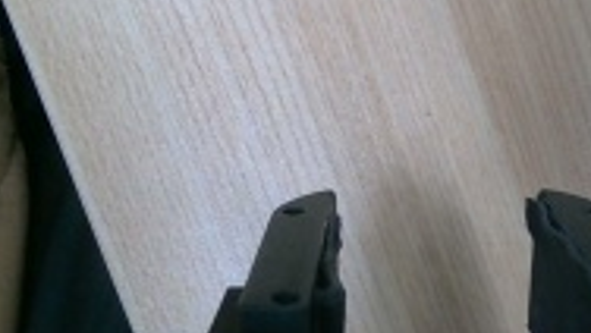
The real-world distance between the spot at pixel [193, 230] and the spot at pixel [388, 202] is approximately 0.040 m.
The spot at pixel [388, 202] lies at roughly 0.132 m from the camera.
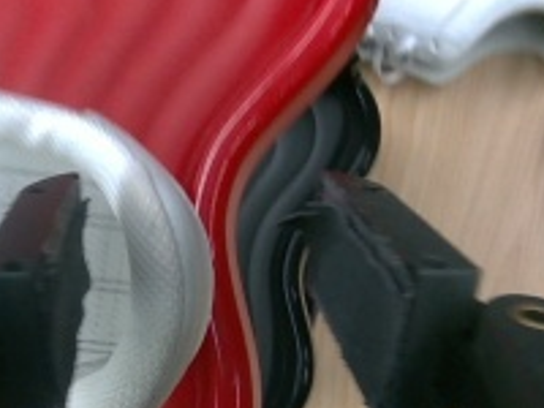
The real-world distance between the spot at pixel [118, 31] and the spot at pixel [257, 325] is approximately 0.251 m.
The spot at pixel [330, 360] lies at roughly 0.498 m from the camera.
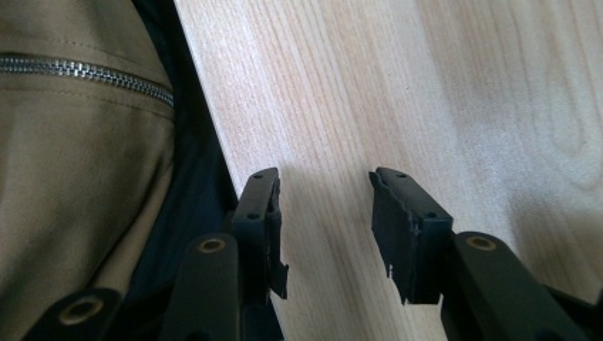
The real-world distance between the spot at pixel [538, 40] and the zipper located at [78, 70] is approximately 0.183 m.
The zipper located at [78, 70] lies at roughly 0.138 m from the camera.
